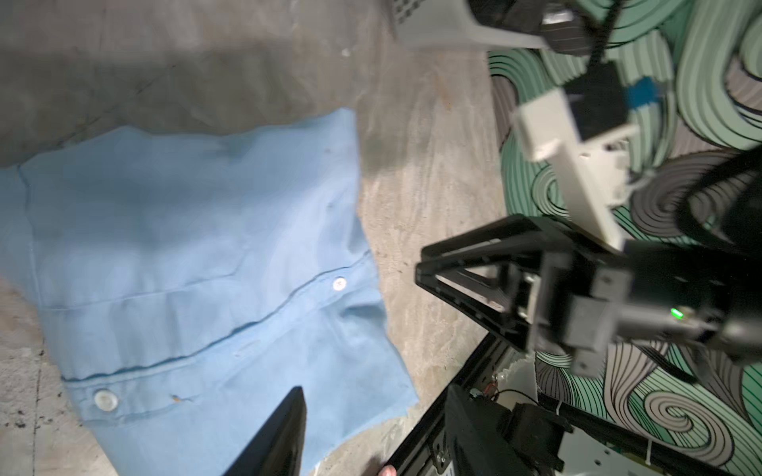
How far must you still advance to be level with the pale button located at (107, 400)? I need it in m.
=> Looks like 0.028 metres.
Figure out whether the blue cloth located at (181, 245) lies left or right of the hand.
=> left
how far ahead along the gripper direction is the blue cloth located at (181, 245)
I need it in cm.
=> 5.7 centimetres along the approach axis.
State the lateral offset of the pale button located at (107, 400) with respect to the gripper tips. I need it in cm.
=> Looks like 13.6 centimetres left.
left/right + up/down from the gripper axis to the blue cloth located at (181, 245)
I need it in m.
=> Move the gripper 0.094 metres left and 0.029 metres up.
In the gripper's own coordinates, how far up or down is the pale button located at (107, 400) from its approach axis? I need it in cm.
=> Shift 4.0 centimetres down.
